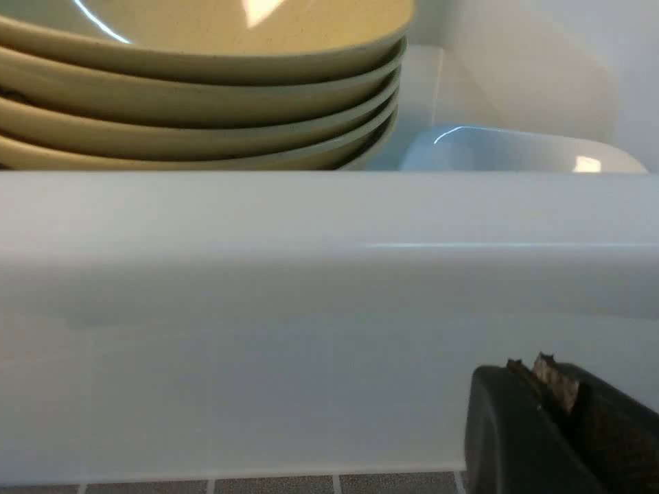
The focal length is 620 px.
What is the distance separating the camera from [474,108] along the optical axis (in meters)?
0.52

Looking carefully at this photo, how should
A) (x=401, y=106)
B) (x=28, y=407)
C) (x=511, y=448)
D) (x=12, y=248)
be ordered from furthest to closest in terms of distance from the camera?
(x=401, y=106) → (x=28, y=407) → (x=12, y=248) → (x=511, y=448)

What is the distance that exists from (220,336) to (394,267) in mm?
48

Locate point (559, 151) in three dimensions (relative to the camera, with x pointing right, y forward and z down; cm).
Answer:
(12.2, 33.9, -5.1)

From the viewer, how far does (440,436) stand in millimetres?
215

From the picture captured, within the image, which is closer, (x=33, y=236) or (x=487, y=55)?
(x=33, y=236)

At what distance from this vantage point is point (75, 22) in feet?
1.07

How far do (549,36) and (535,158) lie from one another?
0.451 ft

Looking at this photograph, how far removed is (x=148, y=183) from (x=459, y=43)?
19.89 inches

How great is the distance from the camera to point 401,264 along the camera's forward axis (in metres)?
0.13

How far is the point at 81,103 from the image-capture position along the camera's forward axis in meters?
0.20

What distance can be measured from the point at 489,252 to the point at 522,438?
0.05 m

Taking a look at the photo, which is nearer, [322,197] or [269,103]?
[322,197]

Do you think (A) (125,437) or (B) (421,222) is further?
(A) (125,437)

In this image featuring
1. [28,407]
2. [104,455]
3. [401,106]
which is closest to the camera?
[28,407]

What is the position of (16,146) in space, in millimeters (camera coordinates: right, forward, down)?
(-109, 211, -35)

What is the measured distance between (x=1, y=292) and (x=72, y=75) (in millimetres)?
91

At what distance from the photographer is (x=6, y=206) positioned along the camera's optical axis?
12.7 cm

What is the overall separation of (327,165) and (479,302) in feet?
0.38

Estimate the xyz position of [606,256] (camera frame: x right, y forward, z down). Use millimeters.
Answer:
(57, 133, 2)

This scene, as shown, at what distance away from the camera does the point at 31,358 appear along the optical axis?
154mm

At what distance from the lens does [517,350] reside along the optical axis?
0.549ft

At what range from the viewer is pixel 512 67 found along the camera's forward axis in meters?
0.48
